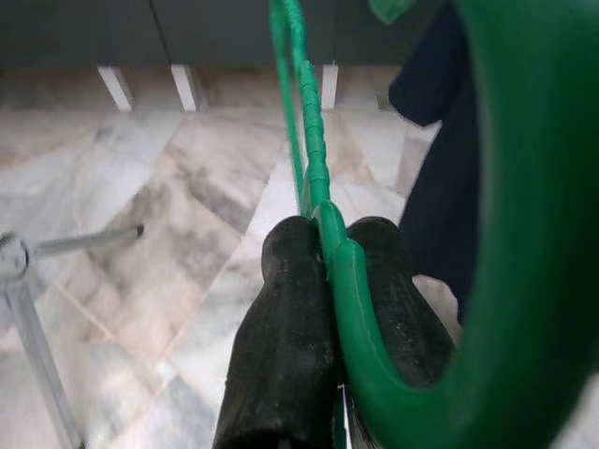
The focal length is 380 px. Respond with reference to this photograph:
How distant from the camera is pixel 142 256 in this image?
2.781ft

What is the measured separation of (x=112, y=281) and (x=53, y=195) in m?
0.31

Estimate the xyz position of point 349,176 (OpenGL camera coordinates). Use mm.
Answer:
(127, 129, -959)

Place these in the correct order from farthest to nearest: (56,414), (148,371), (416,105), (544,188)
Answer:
(148,371) > (56,414) > (416,105) > (544,188)

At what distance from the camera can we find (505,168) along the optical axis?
6.3 cm

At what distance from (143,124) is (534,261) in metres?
1.14

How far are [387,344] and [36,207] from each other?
3.536ft

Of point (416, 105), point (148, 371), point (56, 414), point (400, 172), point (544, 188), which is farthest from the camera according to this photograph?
point (400, 172)

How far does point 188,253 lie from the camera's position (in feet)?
2.80

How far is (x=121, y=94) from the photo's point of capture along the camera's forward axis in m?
1.03

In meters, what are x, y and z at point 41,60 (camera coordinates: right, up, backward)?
(-0.593, 0.385, -0.859)

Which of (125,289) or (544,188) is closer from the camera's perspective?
(544,188)

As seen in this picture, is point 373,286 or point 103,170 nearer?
point 373,286

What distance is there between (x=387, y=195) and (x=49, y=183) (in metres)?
0.85

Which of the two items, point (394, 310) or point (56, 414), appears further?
point (56, 414)

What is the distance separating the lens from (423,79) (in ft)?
1.17

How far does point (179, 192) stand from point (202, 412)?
51.2 cm

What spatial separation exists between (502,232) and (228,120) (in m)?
1.07

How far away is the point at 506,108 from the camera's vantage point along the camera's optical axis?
0.201 ft

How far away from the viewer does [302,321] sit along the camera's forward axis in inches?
2.38

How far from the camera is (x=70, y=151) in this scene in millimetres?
1004

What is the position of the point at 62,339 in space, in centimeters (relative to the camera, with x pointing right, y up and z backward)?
(-47.6, -22.4, -75.1)

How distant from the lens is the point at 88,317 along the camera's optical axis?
0.78 m
